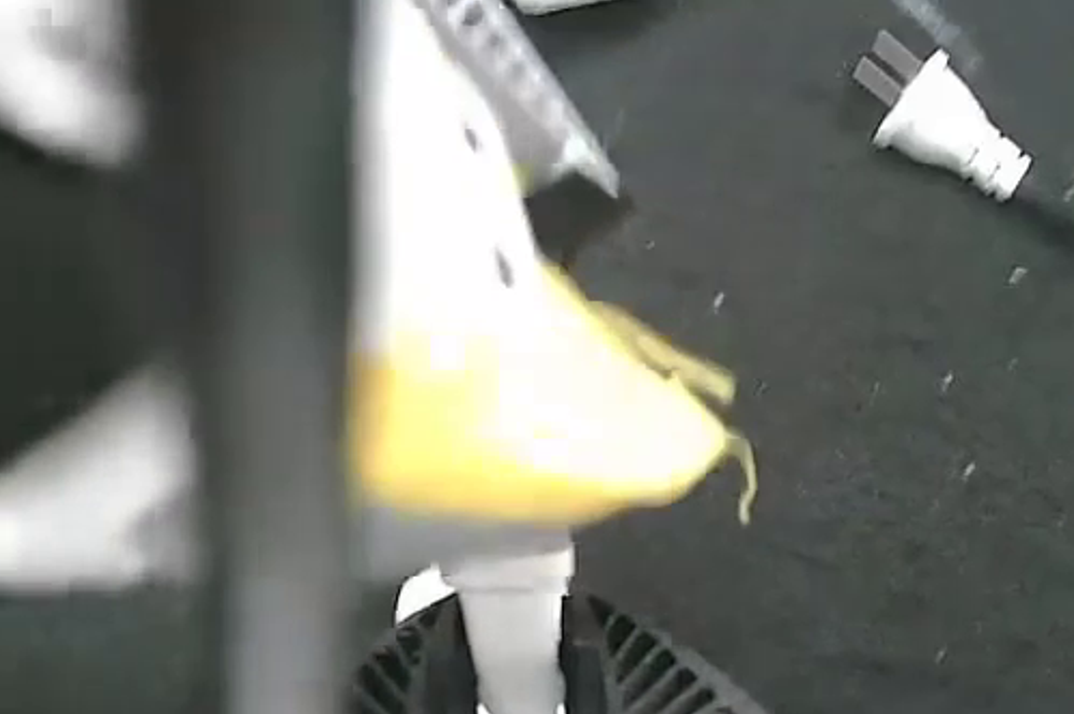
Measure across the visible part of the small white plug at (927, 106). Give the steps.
Real size ≈ 4.9 cm
Endpoints: (853, 74), (1019, 146)
Size in the image = √((1019 - 853)² + (146 - 74)²) = 181 px
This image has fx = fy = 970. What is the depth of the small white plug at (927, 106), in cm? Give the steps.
Depth = focal length · real size / size in the image = 970 · 4.9 / 181 = 26.3 cm
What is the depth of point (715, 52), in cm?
25.4
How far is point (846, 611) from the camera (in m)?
0.210
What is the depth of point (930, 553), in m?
0.221
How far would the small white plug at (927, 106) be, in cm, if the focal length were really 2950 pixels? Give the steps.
Depth = focal length · real size / size in the image = 2950 · 4.9 / 181 = 79.9 cm
